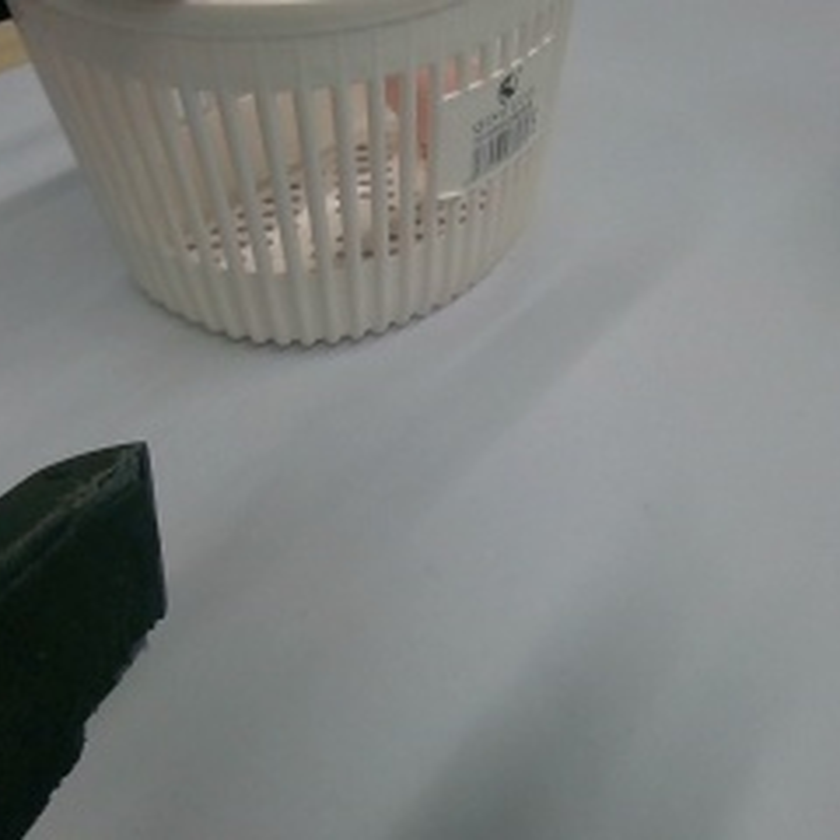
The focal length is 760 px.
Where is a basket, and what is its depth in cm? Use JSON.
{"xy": [299, 166], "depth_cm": 18.5}
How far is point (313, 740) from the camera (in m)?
0.161
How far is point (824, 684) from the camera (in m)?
0.173
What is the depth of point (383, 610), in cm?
18.0
